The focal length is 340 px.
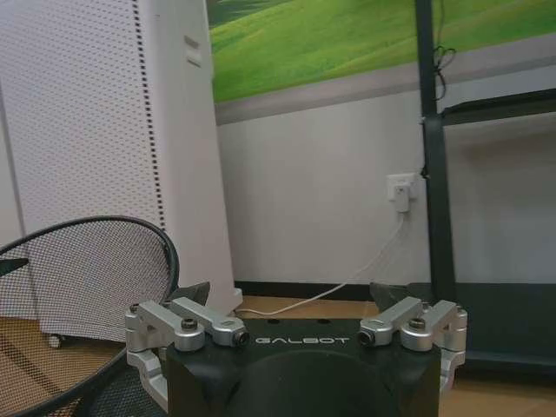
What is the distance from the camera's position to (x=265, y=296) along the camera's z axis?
132.7 cm

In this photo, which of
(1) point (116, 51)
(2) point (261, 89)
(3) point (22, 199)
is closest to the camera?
(1) point (116, 51)

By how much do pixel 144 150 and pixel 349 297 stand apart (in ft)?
2.713

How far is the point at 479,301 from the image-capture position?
0.898 meters

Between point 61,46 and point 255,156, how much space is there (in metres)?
0.670

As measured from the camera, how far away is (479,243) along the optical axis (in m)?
1.036

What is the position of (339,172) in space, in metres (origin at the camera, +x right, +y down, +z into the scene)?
(0.228, -0.132, 1.173)

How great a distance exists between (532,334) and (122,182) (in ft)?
3.273

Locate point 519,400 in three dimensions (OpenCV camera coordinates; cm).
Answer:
(46.9, 36.3, 64.3)

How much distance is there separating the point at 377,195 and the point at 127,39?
84.8cm

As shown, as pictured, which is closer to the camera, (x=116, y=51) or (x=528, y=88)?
(x=116, y=51)

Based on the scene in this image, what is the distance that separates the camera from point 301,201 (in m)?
1.237

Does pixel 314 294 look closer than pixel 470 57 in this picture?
No

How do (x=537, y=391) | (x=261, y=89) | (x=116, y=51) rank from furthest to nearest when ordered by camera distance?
(x=261, y=89) > (x=116, y=51) > (x=537, y=391)

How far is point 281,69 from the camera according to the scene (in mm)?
1202

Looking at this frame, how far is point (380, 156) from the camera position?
3.652 feet

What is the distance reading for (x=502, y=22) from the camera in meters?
0.943

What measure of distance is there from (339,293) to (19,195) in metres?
1.075

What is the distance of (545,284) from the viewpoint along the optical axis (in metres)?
0.959

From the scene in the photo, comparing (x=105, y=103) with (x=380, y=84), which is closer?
(x=105, y=103)

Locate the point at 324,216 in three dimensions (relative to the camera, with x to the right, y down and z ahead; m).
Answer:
(0.183, 0.021, 1.212)

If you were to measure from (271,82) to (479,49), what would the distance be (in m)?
0.650

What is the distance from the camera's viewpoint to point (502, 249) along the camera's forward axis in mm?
1016
